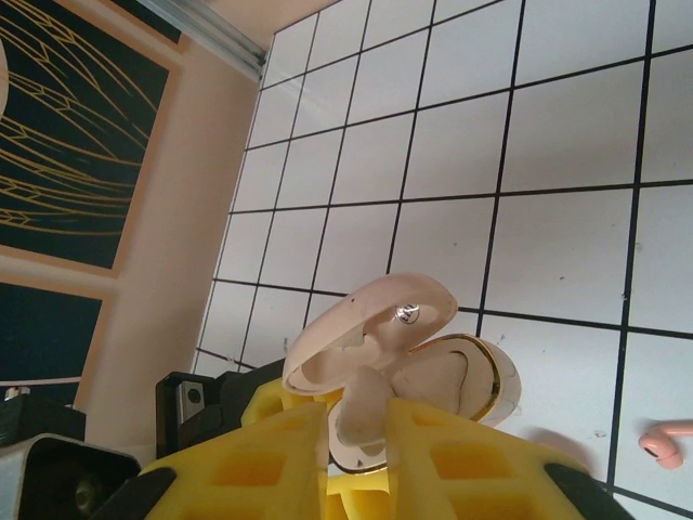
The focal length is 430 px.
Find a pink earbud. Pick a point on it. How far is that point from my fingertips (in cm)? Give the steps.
Where the fingertips would meet: at (355, 422), depth ≈ 9.3 cm
Pink earbud: at (663, 442), depth ≈ 24.9 cm
Forward = object depth - fingertip depth = 24.9 - 9.3 = 15.6 cm
Right of the fingertips ≈ 18.4 cm
Down from the fingertips ≈ 7.0 cm
Distance = sqrt(forward^2 + right^2 + down^2) = sqrt(15.6^2 + 18.4^2 + 7.0^2) = 25.1 cm
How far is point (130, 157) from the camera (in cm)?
60.3
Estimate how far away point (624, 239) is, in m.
0.29
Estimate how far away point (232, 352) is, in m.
0.55
